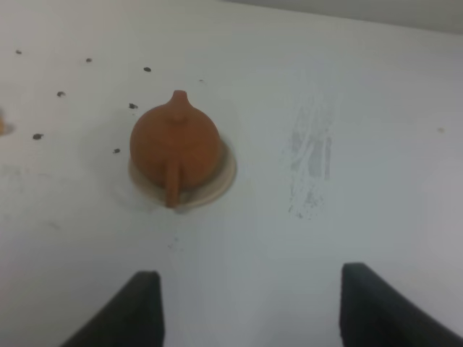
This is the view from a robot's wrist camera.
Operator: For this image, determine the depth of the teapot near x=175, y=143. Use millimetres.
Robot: Looks like 396 mm.
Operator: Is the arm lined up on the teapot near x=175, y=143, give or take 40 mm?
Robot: no
